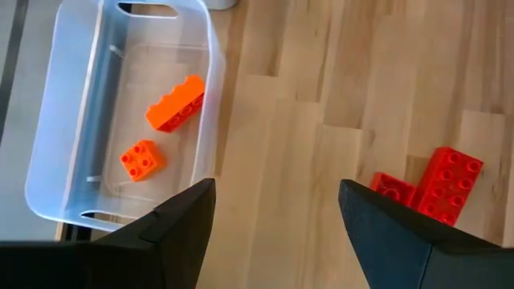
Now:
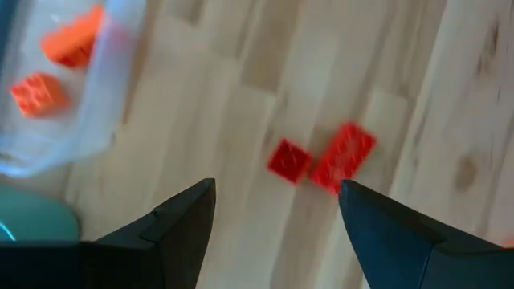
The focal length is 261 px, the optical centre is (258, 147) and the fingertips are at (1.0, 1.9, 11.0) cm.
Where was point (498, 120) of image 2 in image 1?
out of view
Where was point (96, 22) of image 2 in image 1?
[195, 89]
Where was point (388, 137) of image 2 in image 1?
[491, 159]
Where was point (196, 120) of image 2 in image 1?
[285, 165]
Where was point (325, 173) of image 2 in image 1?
[433, 204]
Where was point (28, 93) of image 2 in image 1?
[136, 160]
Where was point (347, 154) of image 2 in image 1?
[453, 180]
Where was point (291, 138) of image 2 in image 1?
[385, 172]
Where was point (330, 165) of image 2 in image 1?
[436, 195]
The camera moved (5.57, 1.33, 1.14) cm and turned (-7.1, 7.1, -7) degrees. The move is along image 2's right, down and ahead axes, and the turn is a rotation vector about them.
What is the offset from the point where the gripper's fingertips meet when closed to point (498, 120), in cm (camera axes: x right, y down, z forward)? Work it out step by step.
Match in image 1: out of view, so can't triangulate
Depth by eye ~ 24.3 cm
Right of the camera ~ 22.6 cm
Down from the camera ~ -2.5 cm
Offset = (right, down, depth) - fingertips = (22.6, -2.5, 24.3) - (1.0, 1.9, 11.0) = (21.6, -4.4, 13.3) cm
Between the fingers? no
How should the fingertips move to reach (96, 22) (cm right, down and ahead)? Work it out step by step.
Match in image 1: (195, 89)
Lens distortion: small
Corrected for the turn = (195, 89) rotated by (7.1, -7.1, 7) degrees = (167, 41)
Shift in x = 167 - 96 = 71 px
Pixels from centre = 167 - 258 = -91 px
Depth = (focal length * move right - pixels from centre * move ahead) / shift = (261 * 5.57 - (-91) * 1.14) / 71 = (1453.77 - (-103.74)) / 71 = 1557.51 / 71 = 21.9 cm
Right of the camera ~ -13.8 cm
Down from the camera ~ -10.6 cm
Offset = (right, down, depth) - fingertips = (-13.8, -10.6, 21.9) - (1.0, 1.9, 11.0) = (-14.8, -12.5, 10.9) cm
Between the fingers? no
